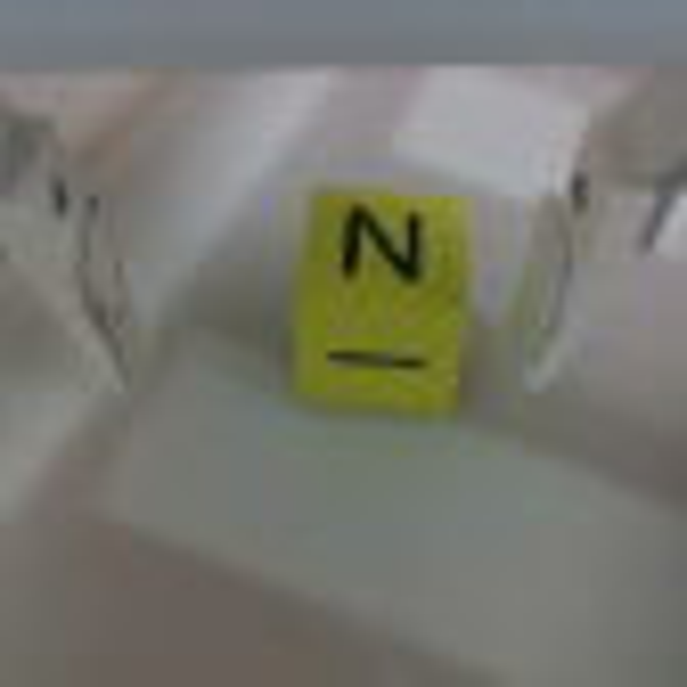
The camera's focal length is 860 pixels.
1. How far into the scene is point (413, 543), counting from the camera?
Roughly 0.168m
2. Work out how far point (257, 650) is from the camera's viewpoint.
Roughly 0.154m
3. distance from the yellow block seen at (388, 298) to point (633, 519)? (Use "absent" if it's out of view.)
Roughly 0.067m
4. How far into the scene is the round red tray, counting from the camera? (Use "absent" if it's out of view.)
absent
